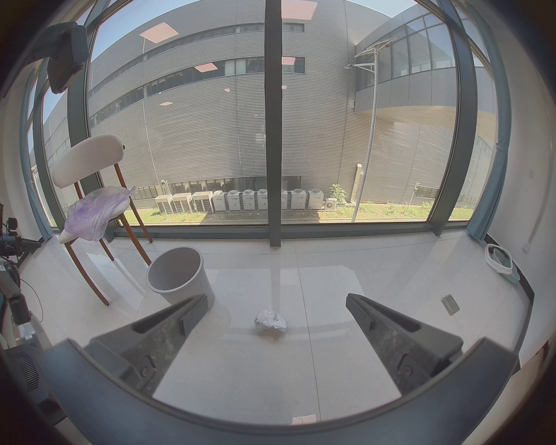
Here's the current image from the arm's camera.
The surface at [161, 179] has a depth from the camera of 83.8 cm.
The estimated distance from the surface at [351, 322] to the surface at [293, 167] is 80.8 cm.
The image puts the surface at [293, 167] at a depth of 81.6 cm.
